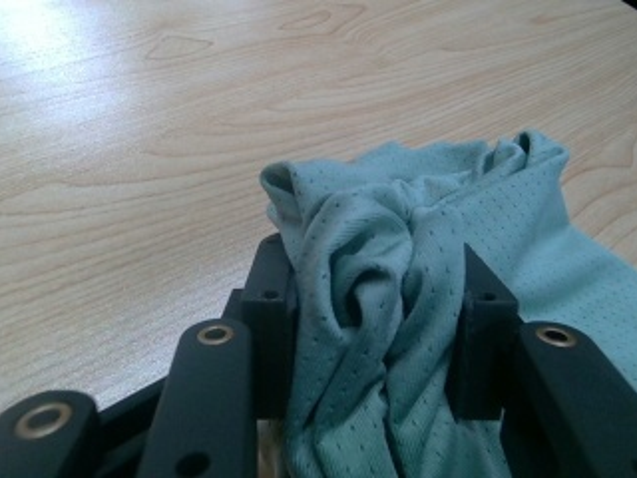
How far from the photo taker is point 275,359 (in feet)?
0.259

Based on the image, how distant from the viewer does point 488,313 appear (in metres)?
0.075

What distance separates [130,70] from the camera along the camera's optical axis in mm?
180

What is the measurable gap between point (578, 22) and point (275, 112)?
0.246m

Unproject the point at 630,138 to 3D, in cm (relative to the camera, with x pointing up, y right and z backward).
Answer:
(5.3, 16.4, -22.5)

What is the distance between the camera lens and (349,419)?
83 millimetres

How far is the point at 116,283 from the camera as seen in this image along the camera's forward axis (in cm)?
12.6

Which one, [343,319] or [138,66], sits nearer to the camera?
[343,319]

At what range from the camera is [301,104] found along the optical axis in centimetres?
18.9

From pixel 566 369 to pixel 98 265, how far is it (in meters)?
0.122

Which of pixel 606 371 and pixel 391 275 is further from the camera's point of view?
pixel 391 275

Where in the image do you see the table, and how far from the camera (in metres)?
[50,60], 0.174 metres

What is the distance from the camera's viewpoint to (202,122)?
17.1cm

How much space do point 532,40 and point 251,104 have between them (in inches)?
7.60

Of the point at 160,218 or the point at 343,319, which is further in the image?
the point at 160,218

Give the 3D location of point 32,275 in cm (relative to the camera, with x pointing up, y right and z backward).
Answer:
(-1.0, -8.1, -12.3)

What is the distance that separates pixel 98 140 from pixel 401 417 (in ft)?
0.454

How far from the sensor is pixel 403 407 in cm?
8.3
